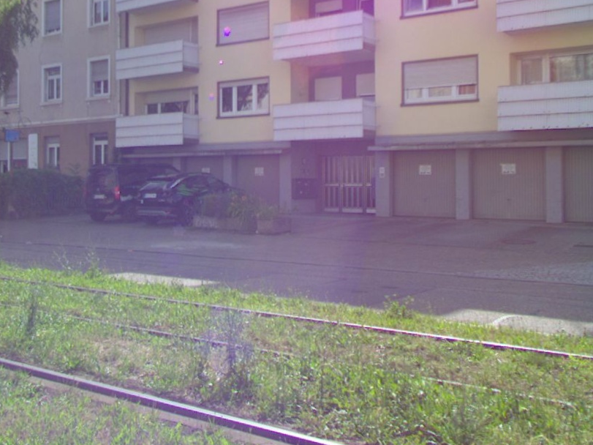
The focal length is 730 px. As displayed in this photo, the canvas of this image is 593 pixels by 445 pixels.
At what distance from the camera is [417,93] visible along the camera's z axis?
24.5 m

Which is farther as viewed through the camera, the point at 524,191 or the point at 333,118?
the point at 333,118

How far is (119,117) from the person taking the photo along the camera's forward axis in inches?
1218

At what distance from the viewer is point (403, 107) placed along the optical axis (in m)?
24.5

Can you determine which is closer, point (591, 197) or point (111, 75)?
point (591, 197)

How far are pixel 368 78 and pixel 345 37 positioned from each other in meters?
2.66

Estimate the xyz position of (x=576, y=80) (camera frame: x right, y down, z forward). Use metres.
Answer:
(7.45, -3.77, 20.80)

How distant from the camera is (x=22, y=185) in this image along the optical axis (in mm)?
26398

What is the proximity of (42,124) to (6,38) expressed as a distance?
1017 centimetres

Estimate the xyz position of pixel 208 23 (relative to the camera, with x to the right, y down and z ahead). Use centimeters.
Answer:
(-348, -768, 2838)

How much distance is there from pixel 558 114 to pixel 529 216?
10.8 ft

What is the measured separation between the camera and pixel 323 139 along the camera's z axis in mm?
24816

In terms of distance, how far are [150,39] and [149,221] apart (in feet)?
35.4

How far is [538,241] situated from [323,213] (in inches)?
430

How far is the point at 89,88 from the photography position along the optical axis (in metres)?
32.1

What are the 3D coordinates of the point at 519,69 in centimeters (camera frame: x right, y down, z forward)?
(669, -458, 2323)

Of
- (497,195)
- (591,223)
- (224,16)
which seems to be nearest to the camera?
(591,223)

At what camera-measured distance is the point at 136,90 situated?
1202 inches

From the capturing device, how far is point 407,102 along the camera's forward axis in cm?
2448

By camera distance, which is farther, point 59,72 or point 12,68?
point 59,72

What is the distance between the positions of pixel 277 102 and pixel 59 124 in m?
12.1

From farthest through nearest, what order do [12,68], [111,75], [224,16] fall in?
1. [111,75]
2. [224,16]
3. [12,68]

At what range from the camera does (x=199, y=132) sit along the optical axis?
2882 centimetres
